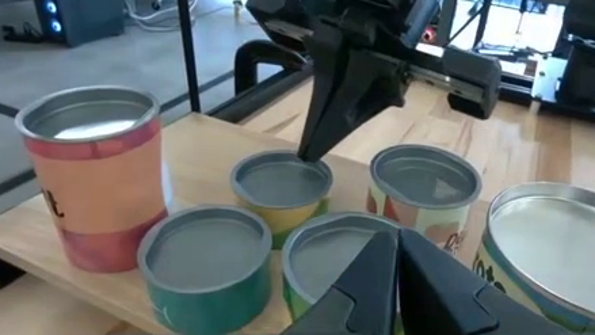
**Question:** Is the small yellow-labelled can seen at 271,168 further away from the camera than pixel 122,155?
**Answer:** yep

**Question:** What's the camera's distance to pixel 309,327? Round it.
**Answer:** 0.06 meters

**Question:** What's the distance to pixel 506,204 from the camera position? Round it.
**Answer:** 0.16 meters

**Question:** What's the distance to pixel 397,95 from the camera position? Round it.
**Answer:** 0.28 meters

**Question:** Pixel 397,95 from the small yellow-labelled can seen at 271,168, distance? Round it.
**Answer:** 0.10 meters

